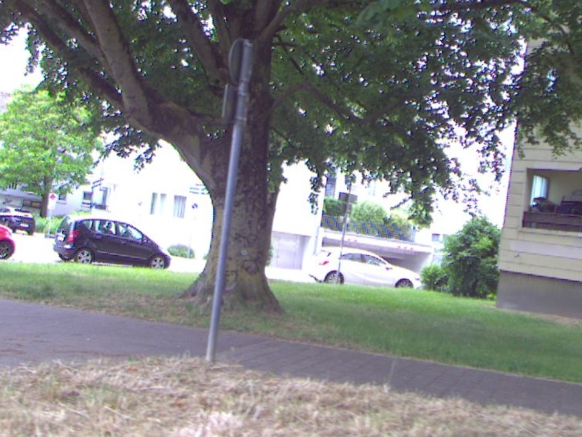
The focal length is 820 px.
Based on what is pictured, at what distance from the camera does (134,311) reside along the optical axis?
11729 mm

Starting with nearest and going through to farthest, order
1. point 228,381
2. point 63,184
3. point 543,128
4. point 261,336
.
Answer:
point 228,381
point 261,336
point 543,128
point 63,184

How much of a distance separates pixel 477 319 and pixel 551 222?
13.4ft

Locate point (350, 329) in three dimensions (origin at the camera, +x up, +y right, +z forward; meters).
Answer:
(-1.52, 0.85, 11.50)

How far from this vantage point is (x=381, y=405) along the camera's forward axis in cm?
597

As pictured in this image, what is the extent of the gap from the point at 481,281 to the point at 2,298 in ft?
51.8

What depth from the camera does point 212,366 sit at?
6995 mm

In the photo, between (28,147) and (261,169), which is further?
(28,147)

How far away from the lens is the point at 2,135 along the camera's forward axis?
2419 inches

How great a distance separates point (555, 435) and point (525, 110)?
1166 centimetres

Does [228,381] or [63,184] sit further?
[63,184]

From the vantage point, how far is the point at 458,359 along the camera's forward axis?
1001 cm

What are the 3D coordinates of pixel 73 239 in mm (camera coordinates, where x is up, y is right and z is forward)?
(-666, -6860, 25893)

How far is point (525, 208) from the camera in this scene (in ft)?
64.2

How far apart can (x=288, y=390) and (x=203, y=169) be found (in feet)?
22.1

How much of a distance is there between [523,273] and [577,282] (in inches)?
51.7

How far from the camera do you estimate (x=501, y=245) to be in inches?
927

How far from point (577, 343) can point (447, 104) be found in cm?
587

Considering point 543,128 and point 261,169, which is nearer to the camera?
point 261,169

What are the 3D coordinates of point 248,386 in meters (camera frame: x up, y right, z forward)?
(-1.27, -0.33, 6.35)

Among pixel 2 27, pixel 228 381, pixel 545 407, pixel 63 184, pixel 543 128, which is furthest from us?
pixel 63 184

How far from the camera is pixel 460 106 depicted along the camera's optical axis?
14781mm

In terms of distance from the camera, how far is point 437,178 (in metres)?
17.4
